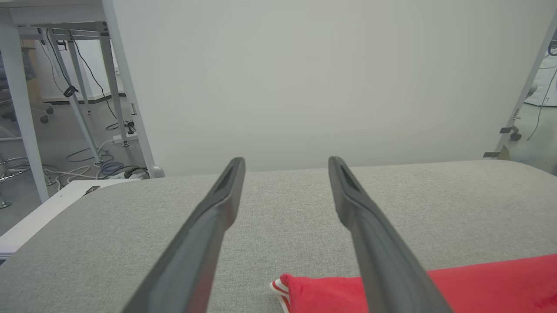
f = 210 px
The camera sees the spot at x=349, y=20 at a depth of 21.0 inches.
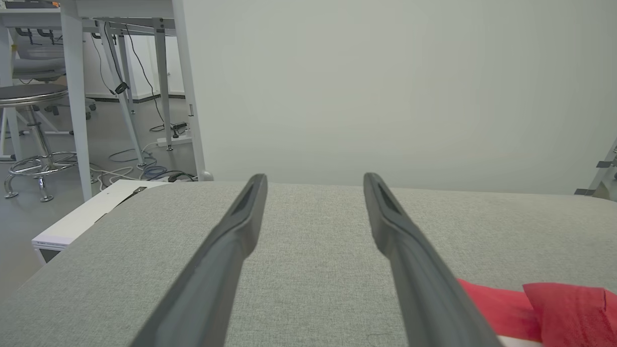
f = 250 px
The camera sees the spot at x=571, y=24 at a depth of 20.4 inches.
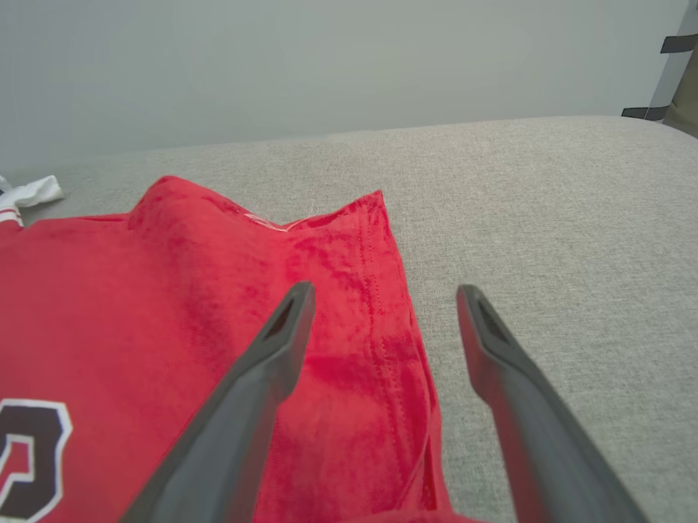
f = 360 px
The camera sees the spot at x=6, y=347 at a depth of 7.1 inches.
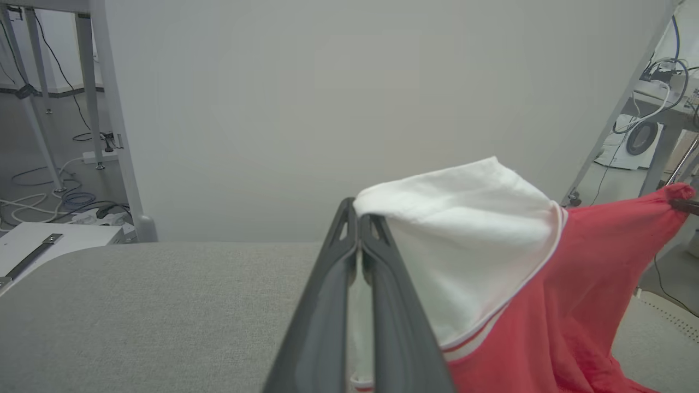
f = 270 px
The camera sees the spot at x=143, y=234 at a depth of 27.8 inches.
